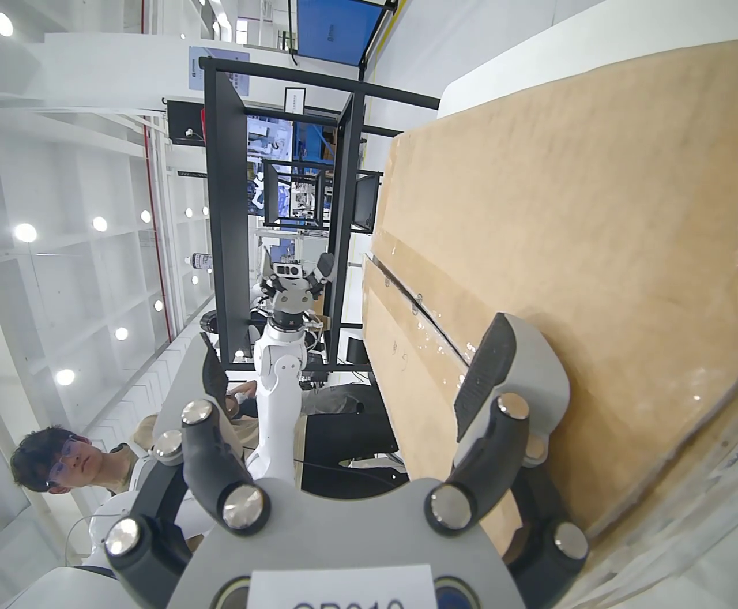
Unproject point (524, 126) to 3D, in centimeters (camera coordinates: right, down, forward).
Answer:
(6.7, -7.4, 11.1)

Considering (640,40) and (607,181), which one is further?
(640,40)

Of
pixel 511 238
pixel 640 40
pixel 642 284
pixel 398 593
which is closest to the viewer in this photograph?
pixel 398 593

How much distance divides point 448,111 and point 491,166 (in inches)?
18.88

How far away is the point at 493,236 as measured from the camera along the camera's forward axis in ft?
0.418

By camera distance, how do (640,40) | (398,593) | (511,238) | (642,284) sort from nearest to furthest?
(398,593) → (642,284) → (511,238) → (640,40)

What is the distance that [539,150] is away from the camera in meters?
0.103

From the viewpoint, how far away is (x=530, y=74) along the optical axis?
1.001 ft

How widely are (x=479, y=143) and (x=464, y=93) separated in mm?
427

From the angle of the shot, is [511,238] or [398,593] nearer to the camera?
[398,593]

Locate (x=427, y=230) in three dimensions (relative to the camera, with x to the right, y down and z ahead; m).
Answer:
(0.043, -0.049, 0.188)

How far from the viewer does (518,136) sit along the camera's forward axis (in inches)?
4.48

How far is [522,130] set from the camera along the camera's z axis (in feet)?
0.366

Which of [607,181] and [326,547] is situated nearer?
[326,547]

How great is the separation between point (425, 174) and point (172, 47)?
402.1 centimetres

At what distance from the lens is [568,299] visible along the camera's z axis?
3.57 inches

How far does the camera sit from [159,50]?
2.576 meters

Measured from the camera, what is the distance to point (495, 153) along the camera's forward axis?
12.7 cm

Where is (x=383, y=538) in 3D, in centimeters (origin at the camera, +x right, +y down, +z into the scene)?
(0.4, 4.6, 5.5)

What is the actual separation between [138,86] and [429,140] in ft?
13.682

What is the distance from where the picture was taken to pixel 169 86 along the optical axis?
2.753 metres

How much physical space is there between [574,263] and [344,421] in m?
0.945
